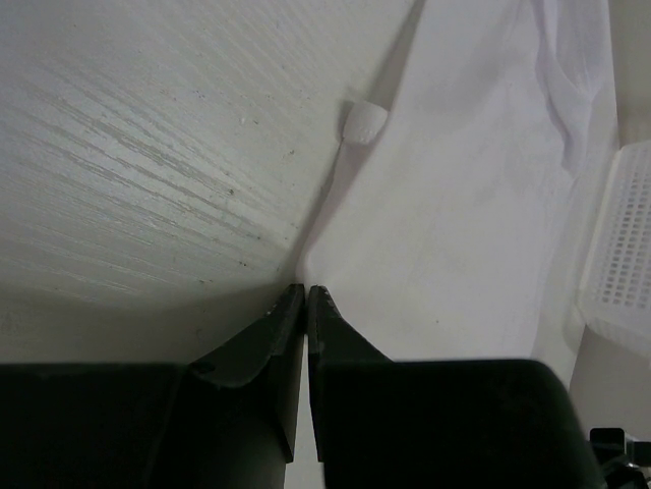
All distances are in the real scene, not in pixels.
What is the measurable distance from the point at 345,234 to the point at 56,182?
0.341 feet

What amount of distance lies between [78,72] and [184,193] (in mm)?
38

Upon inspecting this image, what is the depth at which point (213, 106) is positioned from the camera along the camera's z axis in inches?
4.58

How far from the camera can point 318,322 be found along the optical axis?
104 millimetres

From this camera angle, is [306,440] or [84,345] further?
[306,440]

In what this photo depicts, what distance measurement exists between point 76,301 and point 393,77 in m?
0.149

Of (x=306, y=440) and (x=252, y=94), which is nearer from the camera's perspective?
(x=252, y=94)

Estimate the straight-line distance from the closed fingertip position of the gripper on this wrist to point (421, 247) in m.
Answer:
0.089

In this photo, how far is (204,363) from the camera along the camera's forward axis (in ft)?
0.257

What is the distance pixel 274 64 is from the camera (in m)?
0.129

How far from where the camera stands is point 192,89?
0.365 ft

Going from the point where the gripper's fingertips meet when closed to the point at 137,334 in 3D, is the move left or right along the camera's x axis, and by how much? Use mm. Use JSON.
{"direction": "left", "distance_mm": 46}

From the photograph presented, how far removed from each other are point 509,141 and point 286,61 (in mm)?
205

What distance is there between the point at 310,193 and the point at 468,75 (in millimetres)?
134

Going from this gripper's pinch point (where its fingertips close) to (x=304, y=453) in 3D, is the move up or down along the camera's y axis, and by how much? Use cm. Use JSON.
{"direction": "down", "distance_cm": 7.4}

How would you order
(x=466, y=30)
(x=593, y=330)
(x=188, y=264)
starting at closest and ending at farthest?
(x=188, y=264) < (x=466, y=30) < (x=593, y=330)

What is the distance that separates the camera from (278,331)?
0.098 meters

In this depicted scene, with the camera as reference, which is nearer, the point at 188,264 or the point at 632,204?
the point at 188,264

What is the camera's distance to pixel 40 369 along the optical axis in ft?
0.112

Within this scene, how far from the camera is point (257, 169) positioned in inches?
5.20

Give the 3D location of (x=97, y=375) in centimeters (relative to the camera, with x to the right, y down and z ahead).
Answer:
(-1.9, 1.1, 3.4)

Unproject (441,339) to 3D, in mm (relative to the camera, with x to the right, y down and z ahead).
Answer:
(78, 56, 249)

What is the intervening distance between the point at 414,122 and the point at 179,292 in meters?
0.134

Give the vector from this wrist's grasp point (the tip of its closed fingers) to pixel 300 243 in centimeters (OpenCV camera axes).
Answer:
(-0.2, -1.9, 0.2)

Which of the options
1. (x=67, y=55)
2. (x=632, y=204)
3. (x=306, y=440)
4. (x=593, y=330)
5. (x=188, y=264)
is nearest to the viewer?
(x=67, y=55)

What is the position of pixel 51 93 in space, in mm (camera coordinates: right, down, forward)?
(-60, -35, 88)

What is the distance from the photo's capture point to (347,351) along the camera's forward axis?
0.275 ft
